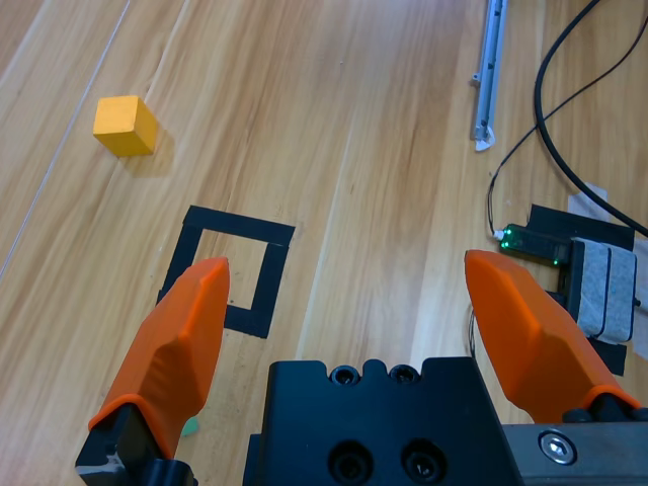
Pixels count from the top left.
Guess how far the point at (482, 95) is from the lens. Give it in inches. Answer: 14.9 inches
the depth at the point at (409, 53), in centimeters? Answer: 41.2 centimeters
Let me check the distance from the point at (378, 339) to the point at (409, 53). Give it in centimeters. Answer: 29.4 centimeters
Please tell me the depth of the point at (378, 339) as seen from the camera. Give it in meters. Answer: 0.329 meters
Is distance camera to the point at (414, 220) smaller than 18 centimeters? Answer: No
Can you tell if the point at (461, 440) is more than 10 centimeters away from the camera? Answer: No
